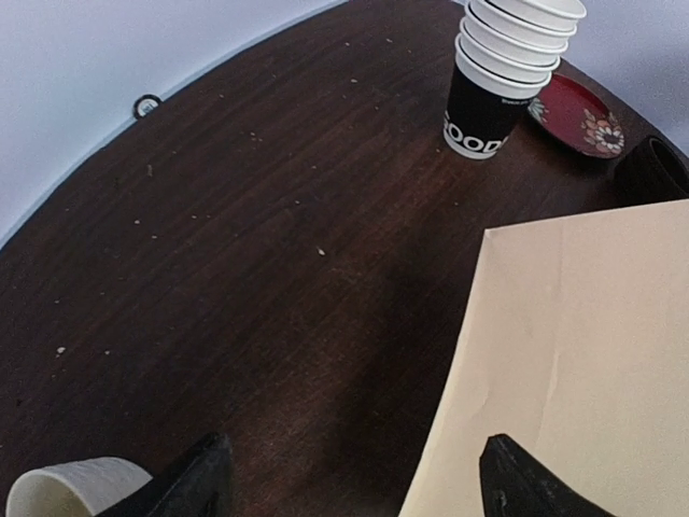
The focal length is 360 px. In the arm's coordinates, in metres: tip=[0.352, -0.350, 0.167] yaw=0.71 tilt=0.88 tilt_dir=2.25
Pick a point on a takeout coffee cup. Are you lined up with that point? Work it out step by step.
Takeout coffee cup: at (487, 102)
Where the gripper would land if it went straight down: (346, 444)
Gap right in the image ≈ 0.110 m
Gap up in the image ≈ 0.249 m
Image right, in the arm's axes = (cos(yaw), sin(yaw)) = (cos(0.71), sin(0.71)) = (0.758, 0.652)
Image up, in the arm's axes = (-sin(yaw), cos(yaw)) = (-0.652, 0.758)
Move = gap right × image right + gap up × image up = 0.110 × (0.758, 0.652) + 0.249 × (-0.652, 0.758) = (-0.079, 0.260) m
New position = tip + move = (0.352, -0.350) + (-0.079, 0.260) = (0.273, -0.090) m
Length of the move = √((-0.079)² + 0.260²) = 0.272 m
Lined up (within 0.02 m)? 0.272 ≥ 0.02, so no
